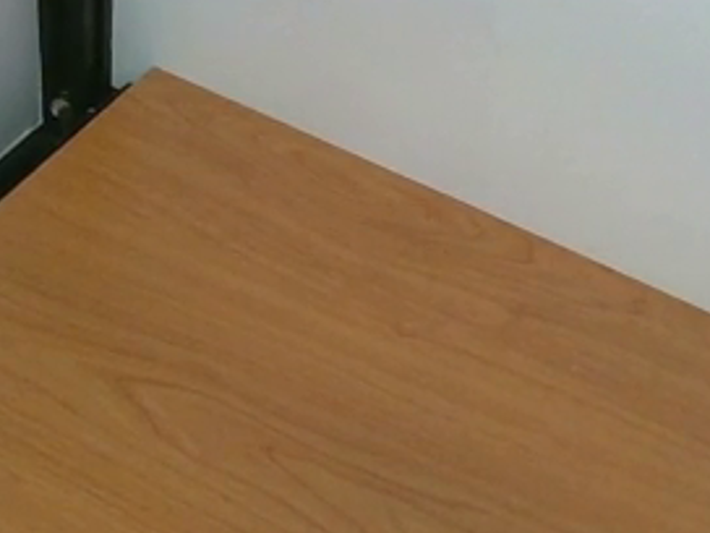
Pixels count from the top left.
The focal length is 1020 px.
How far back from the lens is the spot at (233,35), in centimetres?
54.9
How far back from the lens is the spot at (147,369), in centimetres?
42.8
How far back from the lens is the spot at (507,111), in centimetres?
51.0
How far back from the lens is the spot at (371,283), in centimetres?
49.2
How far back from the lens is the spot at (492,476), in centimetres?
42.5
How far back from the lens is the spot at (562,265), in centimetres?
53.0
